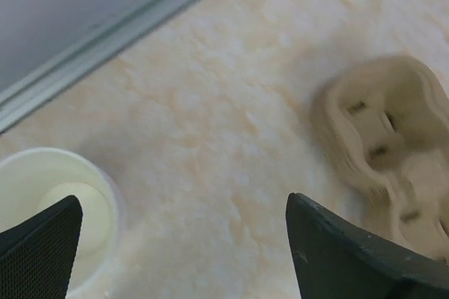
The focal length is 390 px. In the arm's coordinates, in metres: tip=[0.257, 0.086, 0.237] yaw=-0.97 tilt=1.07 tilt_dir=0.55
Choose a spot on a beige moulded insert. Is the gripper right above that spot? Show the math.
Beige moulded insert: at (384, 115)
Where the gripper would land: (160, 219)
Offset right in the picture ≈ 0.206 m
Offset up in the picture ≈ 0.095 m
Picture right, in the arm's axes = (cos(yaw), sin(yaw)) = (cos(-0.97), sin(-0.97)) = (0.565, -0.825)
Picture up, in the arm's axes = (-sin(yaw), cos(yaw)) = (0.825, 0.565)
Move = offset right × picture right + offset up × picture up = 0.206 × (0.565, -0.825) + 0.095 × (0.825, 0.565) = (0.195, -0.116) m
New position = tip + move = (0.257, 0.086) + (0.195, -0.116) = (0.452, -0.030) m
Length of the move = √(0.195² + (-0.116)²) = 0.227 m
Lined up (within 0.02 m)? 0.227 ≥ 0.02, so no
